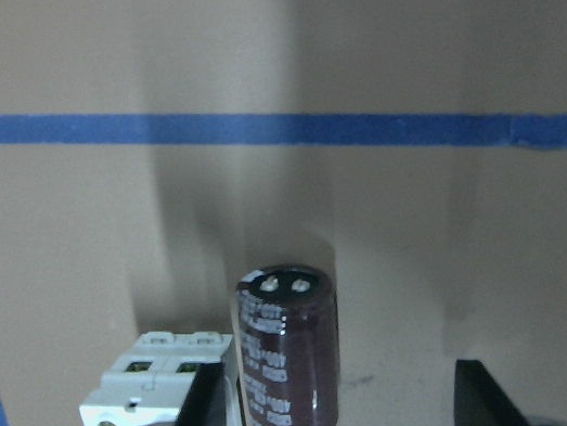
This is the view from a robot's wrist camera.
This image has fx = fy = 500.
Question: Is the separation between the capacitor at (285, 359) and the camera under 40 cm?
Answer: Yes

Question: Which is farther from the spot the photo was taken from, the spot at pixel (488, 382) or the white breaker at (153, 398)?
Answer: The white breaker at (153, 398)

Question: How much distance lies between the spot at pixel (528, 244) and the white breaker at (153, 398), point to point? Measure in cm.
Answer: ~13.1 cm

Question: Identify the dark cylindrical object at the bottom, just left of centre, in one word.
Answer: Capacitor

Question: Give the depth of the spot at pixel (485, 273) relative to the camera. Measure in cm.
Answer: ~16.8 cm

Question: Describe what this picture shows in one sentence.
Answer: A dark cylindrical capacitor with two terminals on top stands beside a white plastic breaker-like device on a pale surface crossed by a strip of blue tape, with dark gripper fingers at the bottom edge.

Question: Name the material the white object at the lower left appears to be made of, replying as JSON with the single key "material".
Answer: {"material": "plastic"}

